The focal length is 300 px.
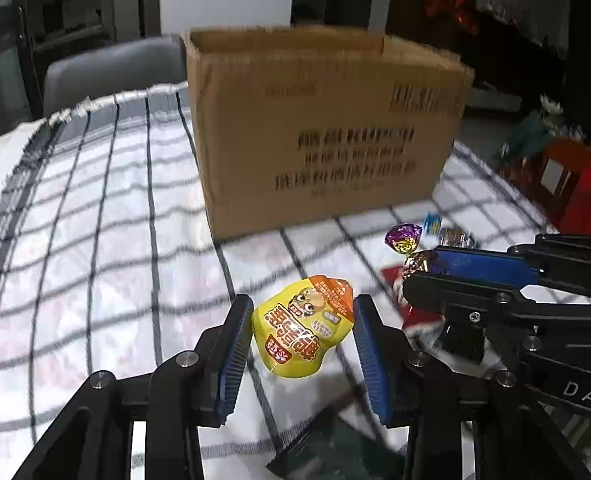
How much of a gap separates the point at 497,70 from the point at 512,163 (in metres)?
2.875

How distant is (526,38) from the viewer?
6.723ft

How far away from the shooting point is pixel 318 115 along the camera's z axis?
0.619ft

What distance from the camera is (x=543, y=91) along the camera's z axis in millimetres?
2529

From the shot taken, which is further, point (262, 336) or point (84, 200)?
point (84, 200)

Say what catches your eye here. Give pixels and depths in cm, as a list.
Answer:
- checked tablecloth [109,236]: 24.5 cm
- candy [404,236]: 26.7 cm
- dark green packet [345,467]: 12.9 cm

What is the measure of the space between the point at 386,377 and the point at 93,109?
0.644 meters

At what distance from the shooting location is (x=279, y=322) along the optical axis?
11.2cm

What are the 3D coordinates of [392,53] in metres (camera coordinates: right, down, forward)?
(0.112, -0.216, 0.290)

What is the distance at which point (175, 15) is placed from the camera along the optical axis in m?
0.937

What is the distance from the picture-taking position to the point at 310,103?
18.0 cm

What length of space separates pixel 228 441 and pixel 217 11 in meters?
1.410

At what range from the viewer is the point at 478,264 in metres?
0.127

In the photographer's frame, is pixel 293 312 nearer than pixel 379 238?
Yes

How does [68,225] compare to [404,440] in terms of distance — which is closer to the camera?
[404,440]

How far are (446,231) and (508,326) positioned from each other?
0.195 m

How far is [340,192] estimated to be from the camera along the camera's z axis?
9.88 inches

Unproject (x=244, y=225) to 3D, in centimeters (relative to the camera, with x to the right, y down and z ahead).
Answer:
(-4.2, -1.2, 24.2)
